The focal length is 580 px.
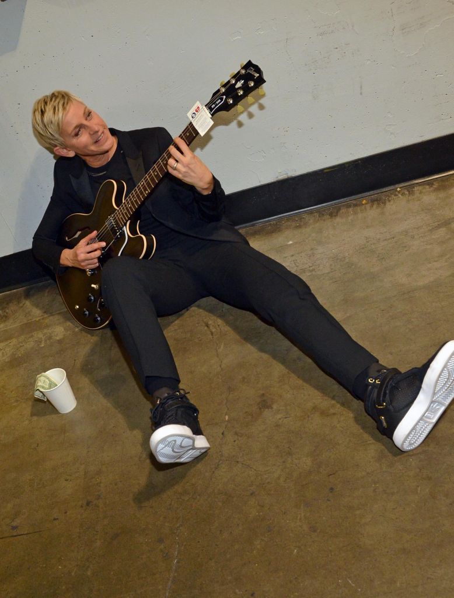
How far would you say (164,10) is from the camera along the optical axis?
8.05 feet

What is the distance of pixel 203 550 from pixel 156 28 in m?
2.07

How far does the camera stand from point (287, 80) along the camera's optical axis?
8.61 ft

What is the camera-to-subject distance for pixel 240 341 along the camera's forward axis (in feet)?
7.52

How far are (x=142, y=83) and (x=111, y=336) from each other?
1.15 m

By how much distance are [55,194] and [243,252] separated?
0.94 meters

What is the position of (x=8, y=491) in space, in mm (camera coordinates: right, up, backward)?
(-786, -692, -2080)

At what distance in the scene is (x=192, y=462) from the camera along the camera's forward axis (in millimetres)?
1928

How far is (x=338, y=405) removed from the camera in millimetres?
1911

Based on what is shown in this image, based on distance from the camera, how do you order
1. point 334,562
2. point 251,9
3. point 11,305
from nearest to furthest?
1. point 334,562
2. point 251,9
3. point 11,305

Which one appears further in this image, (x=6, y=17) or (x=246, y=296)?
(x=6, y=17)

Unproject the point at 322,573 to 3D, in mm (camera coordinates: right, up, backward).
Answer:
(253, -721, -1524)

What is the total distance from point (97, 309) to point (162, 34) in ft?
4.00

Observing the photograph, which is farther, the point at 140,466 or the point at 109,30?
the point at 109,30

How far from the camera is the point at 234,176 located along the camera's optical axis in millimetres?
2904

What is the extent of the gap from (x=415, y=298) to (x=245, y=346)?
2.20 feet

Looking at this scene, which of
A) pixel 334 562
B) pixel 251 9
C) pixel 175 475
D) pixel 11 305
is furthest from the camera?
pixel 11 305

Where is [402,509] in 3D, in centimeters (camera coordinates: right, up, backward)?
(48, -58, -159)

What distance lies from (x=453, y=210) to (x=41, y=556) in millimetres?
2111

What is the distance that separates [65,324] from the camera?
276 cm

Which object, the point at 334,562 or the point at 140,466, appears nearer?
the point at 334,562

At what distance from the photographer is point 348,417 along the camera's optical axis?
1.87 m

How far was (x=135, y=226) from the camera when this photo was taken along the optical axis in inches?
89.8
